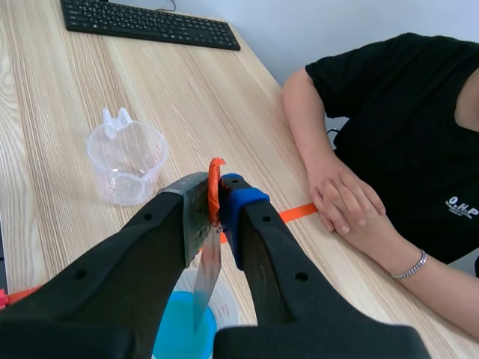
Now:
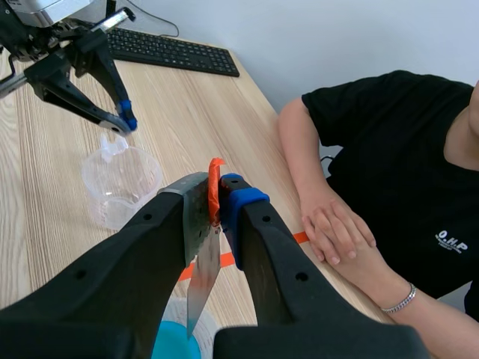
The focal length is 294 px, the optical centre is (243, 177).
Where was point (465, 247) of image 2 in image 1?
[476, 213]
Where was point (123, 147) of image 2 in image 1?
[127, 122]
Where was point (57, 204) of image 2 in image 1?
[64, 182]
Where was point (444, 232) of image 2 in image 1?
[455, 198]
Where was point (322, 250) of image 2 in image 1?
[332, 220]
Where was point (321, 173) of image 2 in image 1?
[328, 144]
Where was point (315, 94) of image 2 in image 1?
[319, 64]
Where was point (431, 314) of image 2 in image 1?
[442, 279]
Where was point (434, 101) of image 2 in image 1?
[444, 63]
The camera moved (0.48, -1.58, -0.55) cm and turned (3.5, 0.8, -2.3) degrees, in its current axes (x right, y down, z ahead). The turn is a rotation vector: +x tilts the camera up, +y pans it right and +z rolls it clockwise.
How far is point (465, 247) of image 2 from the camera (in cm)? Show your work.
Same point in image 1: (476, 213)
Lens distortion: small
Without the rotation = (476, 213) rotated by (-3.5, -0.8, 2.3) degrees = (470, 240)
Disparity in y = 240 - 247 = -7 px, too small to triangulate
Depth by eye ~ 51.7 cm
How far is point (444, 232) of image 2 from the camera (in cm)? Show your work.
Same point in image 1: (455, 198)
Lens distortion: small
Without the rotation = (455, 198) rotated by (-3.5, -0.8, 2.3) degrees = (449, 224)
Disparity in y = 224 - 232 = -8 px, too small to triangulate
Depth by eye ~ 53.0 cm
